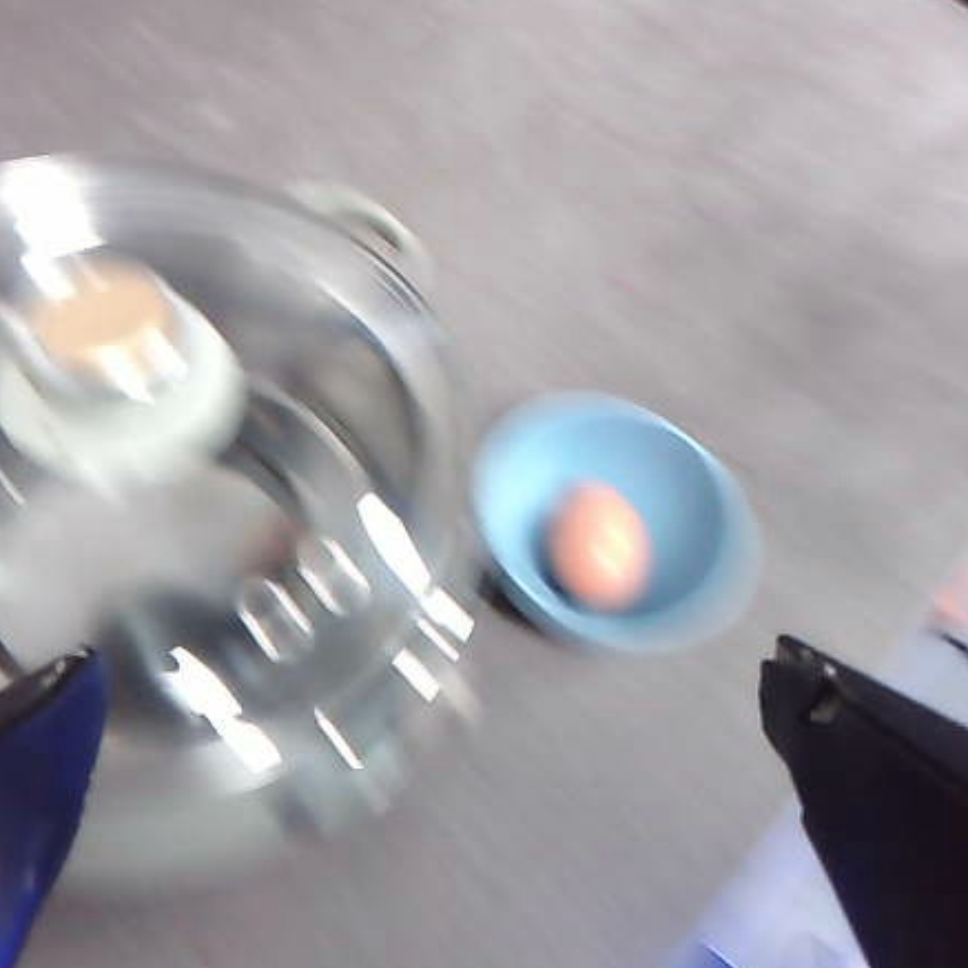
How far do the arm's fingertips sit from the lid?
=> 19.8 centimeters.
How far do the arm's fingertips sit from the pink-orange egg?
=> 33.0 centimeters.
